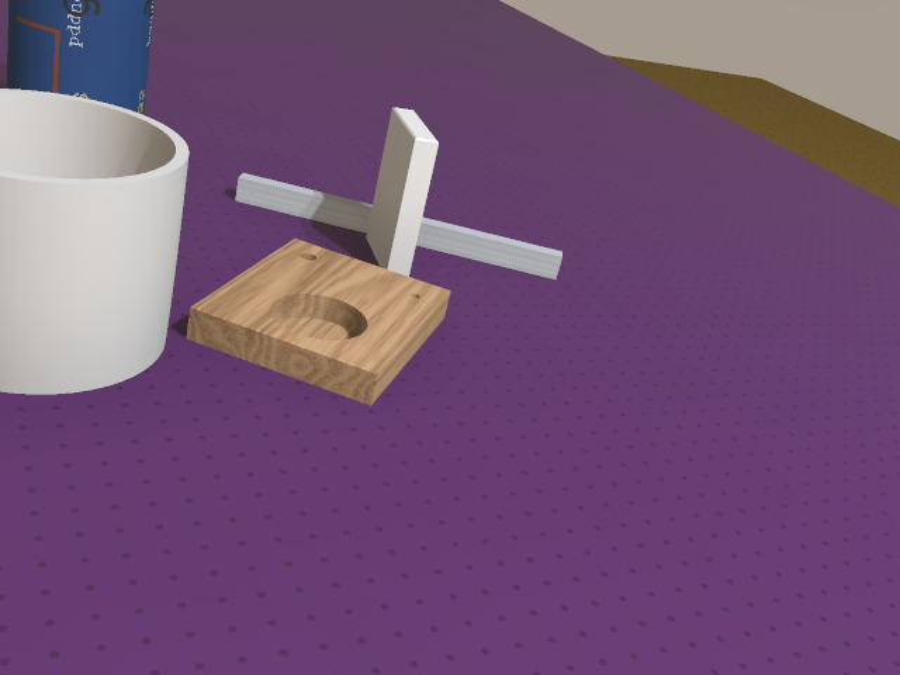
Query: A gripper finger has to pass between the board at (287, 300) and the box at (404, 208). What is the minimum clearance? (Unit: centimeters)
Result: 2
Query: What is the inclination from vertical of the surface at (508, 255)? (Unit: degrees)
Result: 0
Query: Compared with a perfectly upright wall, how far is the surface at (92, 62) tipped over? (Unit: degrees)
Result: 0
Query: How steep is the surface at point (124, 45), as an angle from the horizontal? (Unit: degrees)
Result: 90
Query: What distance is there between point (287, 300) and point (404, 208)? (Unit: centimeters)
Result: 8
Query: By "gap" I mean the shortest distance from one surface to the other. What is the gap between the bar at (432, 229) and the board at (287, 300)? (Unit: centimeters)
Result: 6
